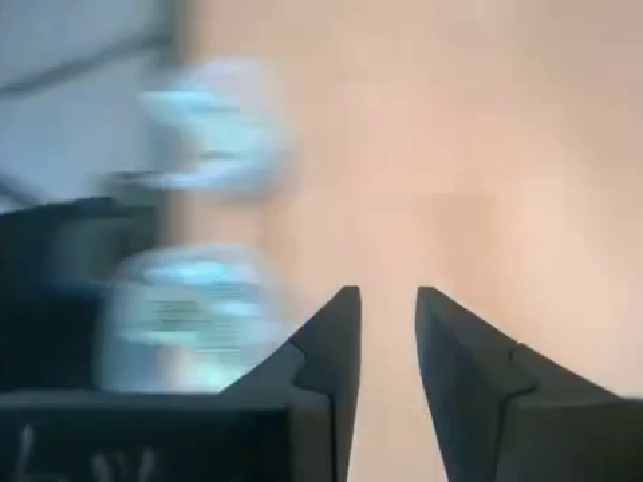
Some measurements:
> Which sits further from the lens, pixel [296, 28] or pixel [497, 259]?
pixel [296, 28]
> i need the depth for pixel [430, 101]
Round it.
0.28 m
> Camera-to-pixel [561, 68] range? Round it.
0.26 m
